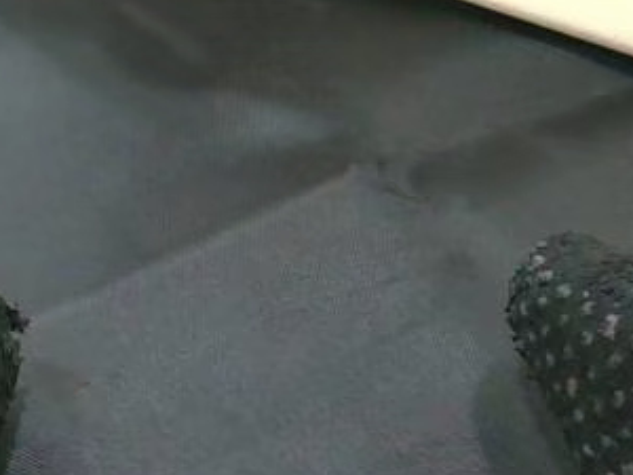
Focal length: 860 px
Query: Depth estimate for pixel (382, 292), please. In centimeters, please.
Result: 13.0 cm
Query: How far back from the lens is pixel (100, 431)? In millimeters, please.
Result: 104 mm
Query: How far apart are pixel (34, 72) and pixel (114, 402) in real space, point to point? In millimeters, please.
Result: 75 mm
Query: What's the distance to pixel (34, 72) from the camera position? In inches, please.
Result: 6.1 in
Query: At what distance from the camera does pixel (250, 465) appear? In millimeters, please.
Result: 105 mm
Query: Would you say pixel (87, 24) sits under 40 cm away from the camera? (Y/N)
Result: Y
